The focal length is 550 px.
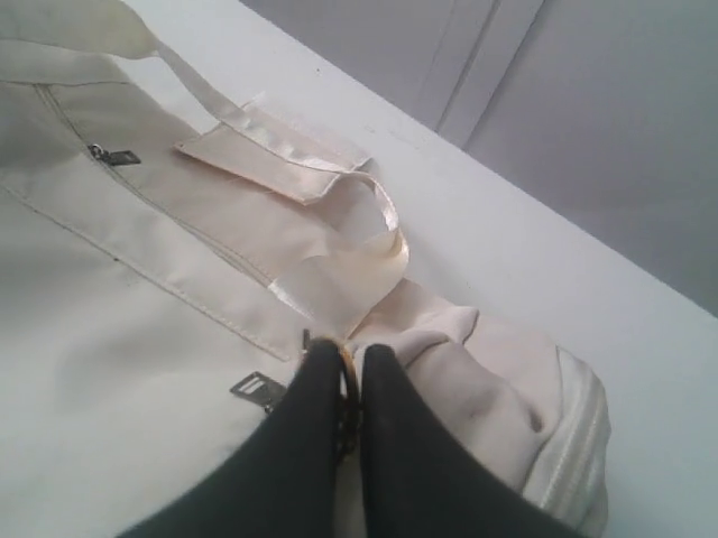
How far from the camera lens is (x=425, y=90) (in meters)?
0.491

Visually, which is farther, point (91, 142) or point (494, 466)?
point (91, 142)

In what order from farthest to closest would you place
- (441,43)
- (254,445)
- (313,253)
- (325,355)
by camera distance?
(441,43), (313,253), (325,355), (254,445)

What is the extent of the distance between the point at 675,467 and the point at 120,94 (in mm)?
443

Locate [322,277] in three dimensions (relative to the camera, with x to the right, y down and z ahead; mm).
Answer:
(-19, 16, 293)

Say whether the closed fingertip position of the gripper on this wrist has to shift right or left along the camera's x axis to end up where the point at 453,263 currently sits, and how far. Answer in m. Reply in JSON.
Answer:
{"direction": "right", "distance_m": 0.072}

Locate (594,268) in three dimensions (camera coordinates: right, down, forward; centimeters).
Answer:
(18.6, 1.7, 43.9)

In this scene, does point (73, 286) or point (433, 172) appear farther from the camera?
point (433, 172)

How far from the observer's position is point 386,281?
34.4 centimetres

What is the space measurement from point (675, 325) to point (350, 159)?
0.278 m

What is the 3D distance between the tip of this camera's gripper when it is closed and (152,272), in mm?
171

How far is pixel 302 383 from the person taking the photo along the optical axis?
9.5 cm

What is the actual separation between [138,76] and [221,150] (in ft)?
0.336

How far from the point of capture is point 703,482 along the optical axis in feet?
1.176

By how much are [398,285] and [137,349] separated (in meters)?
0.170

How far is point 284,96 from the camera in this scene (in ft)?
1.577

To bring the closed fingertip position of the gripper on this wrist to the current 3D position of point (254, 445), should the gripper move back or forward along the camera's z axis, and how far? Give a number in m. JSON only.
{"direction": "back", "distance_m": 0.043}

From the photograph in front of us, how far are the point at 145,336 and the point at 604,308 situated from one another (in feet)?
1.086

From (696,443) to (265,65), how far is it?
0.444 metres

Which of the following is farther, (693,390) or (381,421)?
(693,390)

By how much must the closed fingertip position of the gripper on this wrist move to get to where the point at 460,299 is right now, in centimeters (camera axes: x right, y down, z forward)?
(7.5, 0.7, 27.9)

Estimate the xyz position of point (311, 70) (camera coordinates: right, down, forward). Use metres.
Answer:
(-0.042, -0.161, 0.505)

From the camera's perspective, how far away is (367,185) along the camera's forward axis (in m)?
0.417

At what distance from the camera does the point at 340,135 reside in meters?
0.459

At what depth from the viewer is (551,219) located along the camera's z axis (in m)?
0.457

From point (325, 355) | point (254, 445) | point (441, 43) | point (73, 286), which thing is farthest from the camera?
point (441, 43)

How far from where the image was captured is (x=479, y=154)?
489 mm
